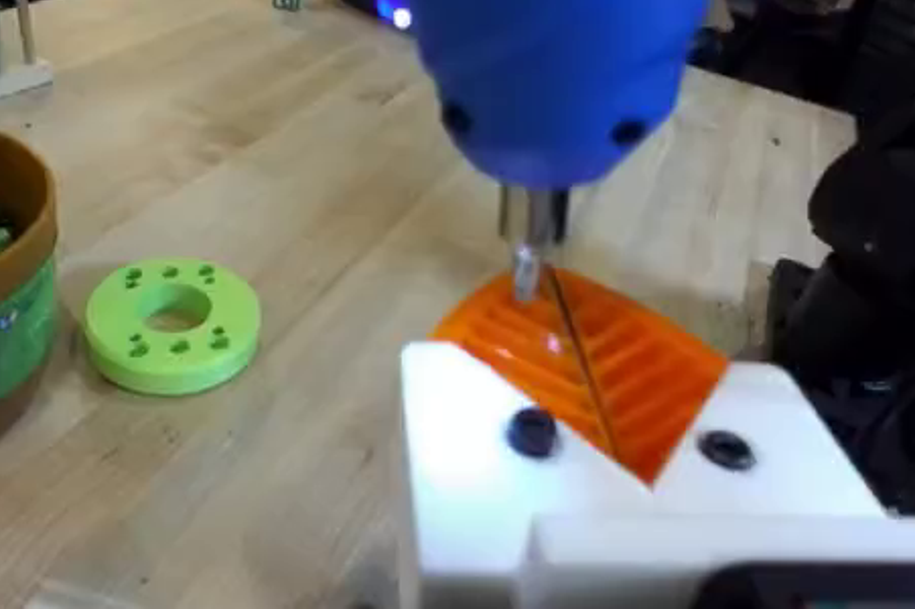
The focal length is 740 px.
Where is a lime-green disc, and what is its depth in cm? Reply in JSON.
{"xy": [171, 317], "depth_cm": 39.7}
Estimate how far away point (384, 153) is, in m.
0.588
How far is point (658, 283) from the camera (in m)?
0.502
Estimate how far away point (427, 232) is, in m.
0.509
